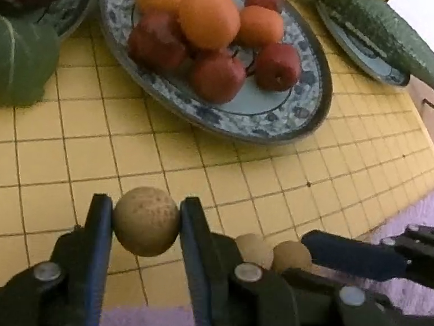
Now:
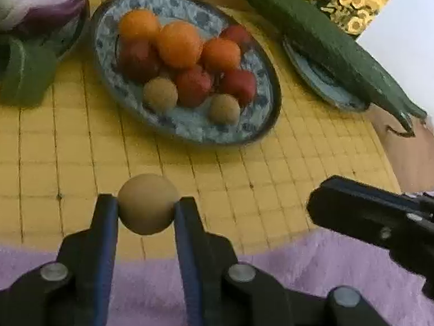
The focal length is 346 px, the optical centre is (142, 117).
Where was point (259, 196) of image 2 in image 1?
[317, 194]
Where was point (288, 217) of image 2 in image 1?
[348, 218]
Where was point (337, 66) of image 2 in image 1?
[378, 35]
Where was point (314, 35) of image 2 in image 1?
[354, 1]
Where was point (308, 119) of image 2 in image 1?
[354, 97]
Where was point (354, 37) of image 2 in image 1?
[386, 3]
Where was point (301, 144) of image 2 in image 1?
[352, 127]
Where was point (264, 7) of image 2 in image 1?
out of view
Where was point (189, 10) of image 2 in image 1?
out of view
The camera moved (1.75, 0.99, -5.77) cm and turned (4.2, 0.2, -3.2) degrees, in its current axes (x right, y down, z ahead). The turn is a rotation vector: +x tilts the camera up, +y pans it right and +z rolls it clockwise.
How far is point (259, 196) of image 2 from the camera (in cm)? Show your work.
In image 1: (317, 194)
Lens distortion: too large to triangulate
Estimated depth ≈ 24.7 cm
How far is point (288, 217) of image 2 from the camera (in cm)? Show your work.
In image 1: (348, 218)
Lens distortion: too large to triangulate
Estimated depth ≈ 24.4 cm
